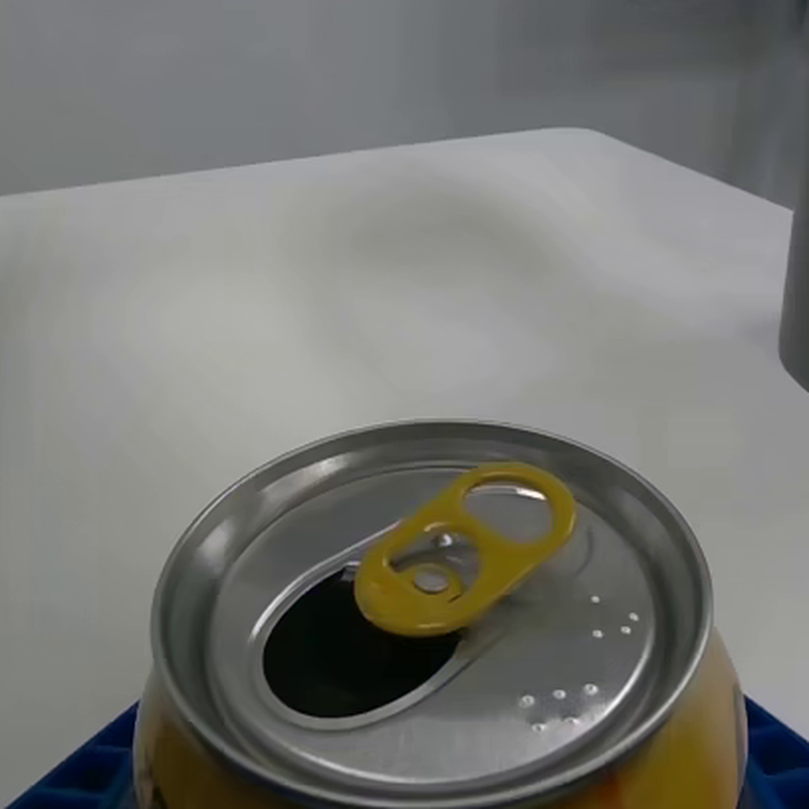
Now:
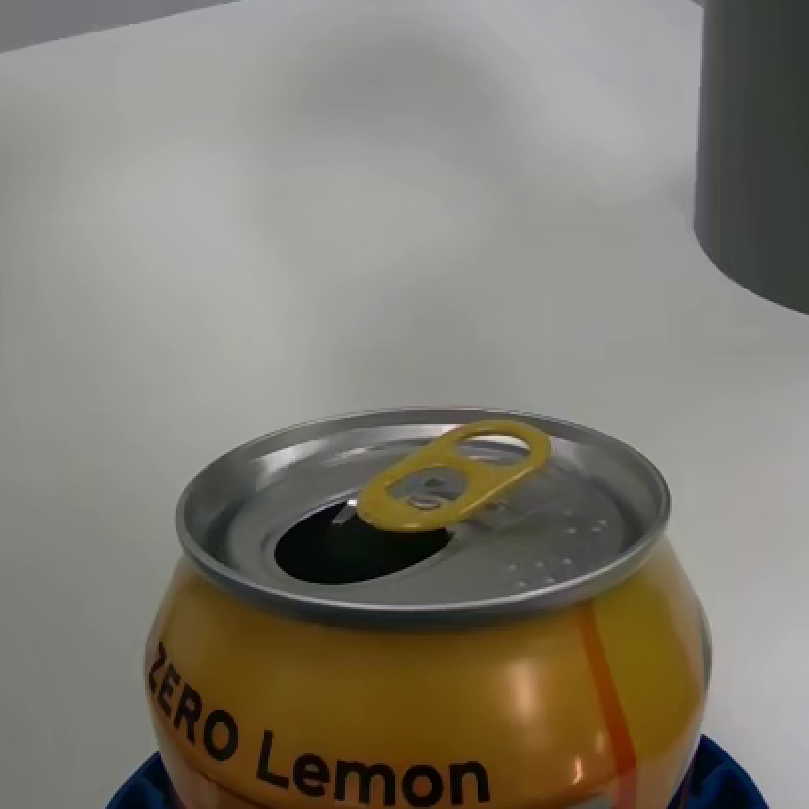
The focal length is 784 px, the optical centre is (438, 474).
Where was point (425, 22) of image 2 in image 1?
[461, 183]
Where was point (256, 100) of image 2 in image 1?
[301, 237]
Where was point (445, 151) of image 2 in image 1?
[503, 288]
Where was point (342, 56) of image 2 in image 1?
[383, 206]
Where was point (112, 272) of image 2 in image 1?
[156, 381]
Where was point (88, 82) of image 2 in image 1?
[126, 215]
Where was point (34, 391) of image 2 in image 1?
[67, 497]
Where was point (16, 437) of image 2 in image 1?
[44, 546]
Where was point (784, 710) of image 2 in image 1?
out of view
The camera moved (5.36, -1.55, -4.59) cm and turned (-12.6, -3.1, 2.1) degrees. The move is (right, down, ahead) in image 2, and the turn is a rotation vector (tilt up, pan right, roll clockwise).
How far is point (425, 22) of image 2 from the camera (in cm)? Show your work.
Same point in image 1: (461, 183)
Lens distortion: small
Without the rotation = (461, 183) rotated by (12.6, 3.1, -2.1) degrees = (494, -37)
Disparity in x = 494 − 425 = 69 px
Pixels from centre = 494 − 438 = 56 px
Depth = (focal length × move right − pixels from centre × move ahead) ÷ disparity = (784 × 5.36 − 56 × (-4.59)) ÷ 69 = (4202.24 − (-257.04)) ÷ 69 = 4459.28 ÷ 69 = 64.6 cm
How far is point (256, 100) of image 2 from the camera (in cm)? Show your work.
Same point in image 1: (301, 237)
Lens distortion: small
Without the rotation = (301, 237) rotated by (12.6, 3.1, -2.1) degrees = (321, 40)
Disparity in x = 321 − 256 = 65 px
Pixels from centre = 321 − 438 = -117 px
Depth = (focal length × move right − pixels from centre × move ahead) ÷ disparity = (784 × 5.36 − (-117) × (-4.59)) ÷ 65 = (4202.24 − 537.03) ÷ 65 = 3665.21 ÷ 65 = 56.4 cm
